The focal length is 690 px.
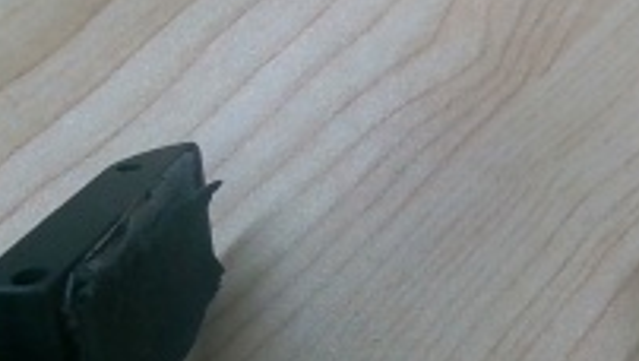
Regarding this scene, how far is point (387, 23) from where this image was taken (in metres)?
0.123

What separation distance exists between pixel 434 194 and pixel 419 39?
0.030m

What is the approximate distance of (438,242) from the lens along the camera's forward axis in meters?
0.103

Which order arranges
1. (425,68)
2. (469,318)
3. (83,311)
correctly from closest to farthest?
(83,311), (469,318), (425,68)

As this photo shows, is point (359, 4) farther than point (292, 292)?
Yes

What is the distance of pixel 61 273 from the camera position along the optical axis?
0.067 m

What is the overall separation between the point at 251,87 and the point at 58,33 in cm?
3.7

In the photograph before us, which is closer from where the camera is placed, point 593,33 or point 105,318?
point 105,318

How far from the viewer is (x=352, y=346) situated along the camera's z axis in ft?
0.322

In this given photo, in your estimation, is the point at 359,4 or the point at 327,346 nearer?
the point at 327,346

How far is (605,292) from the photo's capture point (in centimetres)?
9.6

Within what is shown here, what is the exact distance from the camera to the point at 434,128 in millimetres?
112

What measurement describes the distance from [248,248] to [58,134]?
39 mm

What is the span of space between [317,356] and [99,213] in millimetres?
37

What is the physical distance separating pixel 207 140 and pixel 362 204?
28 millimetres

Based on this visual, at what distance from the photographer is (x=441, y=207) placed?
10.6 cm

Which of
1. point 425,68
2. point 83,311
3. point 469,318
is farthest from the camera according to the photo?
point 425,68

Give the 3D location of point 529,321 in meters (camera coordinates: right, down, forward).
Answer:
(0.030, 0.020, 0.096)

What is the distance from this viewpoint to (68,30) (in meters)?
0.131

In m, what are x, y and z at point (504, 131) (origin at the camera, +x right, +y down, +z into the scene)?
(0.030, -0.008, 0.110)

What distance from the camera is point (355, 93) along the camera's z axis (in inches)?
4.61

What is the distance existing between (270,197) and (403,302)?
0.027 metres

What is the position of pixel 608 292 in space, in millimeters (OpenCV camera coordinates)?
(43, 17, 96)
